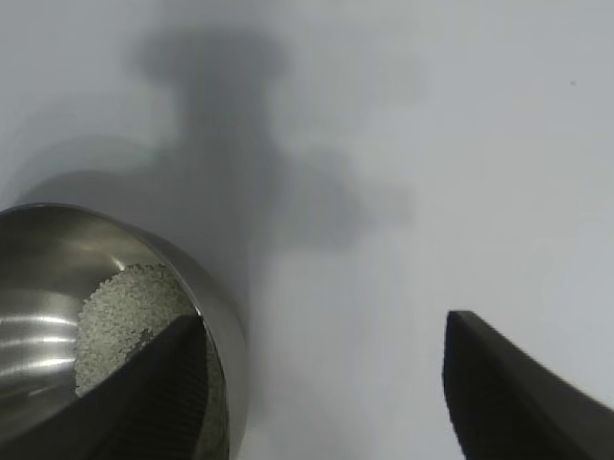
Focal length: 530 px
Q: Range to point [349, 18], in inches? No need to be exact.
A: 13 inches
Q: From this vantage point, how far off is point [420, 334], in inches? No need to be exact.
A: 12 inches
Q: In this image, which is closer: point [273, 215] or point [570, 301]?
A: point [570, 301]
Q: Point [546, 141] and point [499, 446]: which is further from the camera?
A: point [546, 141]
Q: Please estimate how far point [437, 148] lies from point [570, 301]. I need it in inches. No need to be exact.
A: 4 inches
Q: Range to point [437, 148], in inches? No need to be exact.
A: 12 inches
